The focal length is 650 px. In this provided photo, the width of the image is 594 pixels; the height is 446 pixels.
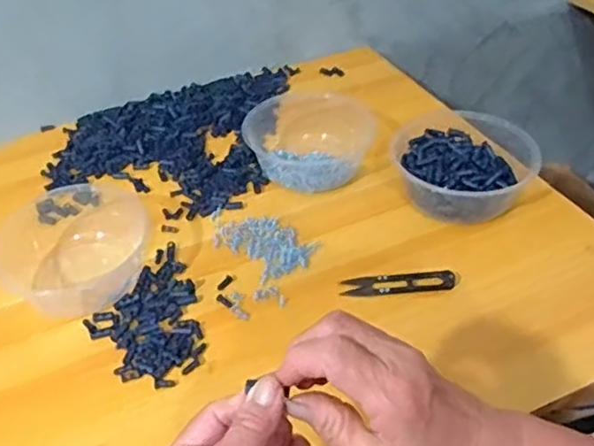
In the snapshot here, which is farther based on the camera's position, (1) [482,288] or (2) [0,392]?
(1) [482,288]

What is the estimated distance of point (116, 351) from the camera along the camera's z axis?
530 millimetres

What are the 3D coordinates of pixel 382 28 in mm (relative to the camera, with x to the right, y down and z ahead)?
(116, -265, 889)

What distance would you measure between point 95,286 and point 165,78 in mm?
343

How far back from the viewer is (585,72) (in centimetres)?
107.8

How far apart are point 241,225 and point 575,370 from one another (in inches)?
12.60

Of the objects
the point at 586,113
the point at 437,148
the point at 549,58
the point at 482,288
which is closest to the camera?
the point at 482,288

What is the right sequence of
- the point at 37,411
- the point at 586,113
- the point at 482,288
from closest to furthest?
the point at 37,411 → the point at 482,288 → the point at 586,113

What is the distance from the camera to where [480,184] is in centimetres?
62.8

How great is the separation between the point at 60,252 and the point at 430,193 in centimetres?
35.1

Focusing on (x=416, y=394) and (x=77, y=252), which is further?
(x=77, y=252)

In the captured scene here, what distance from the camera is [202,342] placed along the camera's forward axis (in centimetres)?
53.4

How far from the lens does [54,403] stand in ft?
1.60

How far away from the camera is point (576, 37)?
3.340ft

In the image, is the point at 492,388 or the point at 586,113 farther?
the point at 586,113

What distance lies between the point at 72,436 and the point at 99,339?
3.66 inches

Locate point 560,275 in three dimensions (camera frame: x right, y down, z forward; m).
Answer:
(0.228, 0.046, 0.569)

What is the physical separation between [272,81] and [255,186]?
0.21 m

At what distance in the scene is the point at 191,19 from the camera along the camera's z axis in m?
0.78

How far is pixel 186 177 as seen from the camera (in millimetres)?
696

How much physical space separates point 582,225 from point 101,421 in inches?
18.06

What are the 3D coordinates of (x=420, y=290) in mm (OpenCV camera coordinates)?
(107, 59, 567)

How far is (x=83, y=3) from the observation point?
0.72 meters
